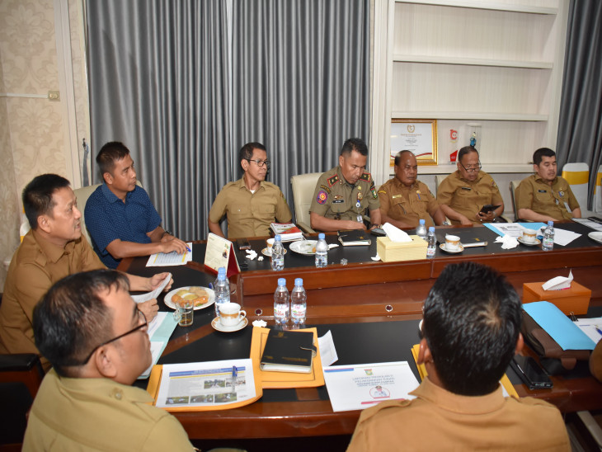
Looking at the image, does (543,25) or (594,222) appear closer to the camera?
(594,222)

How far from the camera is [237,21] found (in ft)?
11.4

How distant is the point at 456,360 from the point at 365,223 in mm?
2617

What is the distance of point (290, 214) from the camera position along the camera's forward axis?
3.35 meters

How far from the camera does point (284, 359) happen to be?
135cm

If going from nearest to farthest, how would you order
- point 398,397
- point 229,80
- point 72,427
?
1. point 72,427
2. point 398,397
3. point 229,80

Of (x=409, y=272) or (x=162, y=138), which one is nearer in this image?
(x=409, y=272)

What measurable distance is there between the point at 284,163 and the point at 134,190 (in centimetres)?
148

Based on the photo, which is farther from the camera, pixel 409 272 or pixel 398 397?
pixel 409 272

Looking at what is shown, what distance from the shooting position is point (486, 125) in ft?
14.5

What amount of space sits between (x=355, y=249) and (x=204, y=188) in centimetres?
179

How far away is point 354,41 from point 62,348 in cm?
354

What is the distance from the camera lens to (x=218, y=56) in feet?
11.3

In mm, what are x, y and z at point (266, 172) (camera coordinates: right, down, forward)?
(-278, -432, 3461)

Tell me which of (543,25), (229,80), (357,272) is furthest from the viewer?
(543,25)

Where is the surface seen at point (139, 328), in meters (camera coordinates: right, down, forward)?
(-0.40, 0.25, 1.06)

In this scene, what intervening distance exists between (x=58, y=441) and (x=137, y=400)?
16 cm

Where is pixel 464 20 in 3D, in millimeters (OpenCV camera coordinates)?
(1585, -1992, 4129)

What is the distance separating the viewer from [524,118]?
4.21 meters

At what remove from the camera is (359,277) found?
2100mm

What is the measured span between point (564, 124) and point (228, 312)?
425 centimetres

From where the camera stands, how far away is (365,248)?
2391 millimetres

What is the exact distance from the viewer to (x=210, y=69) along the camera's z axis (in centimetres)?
349
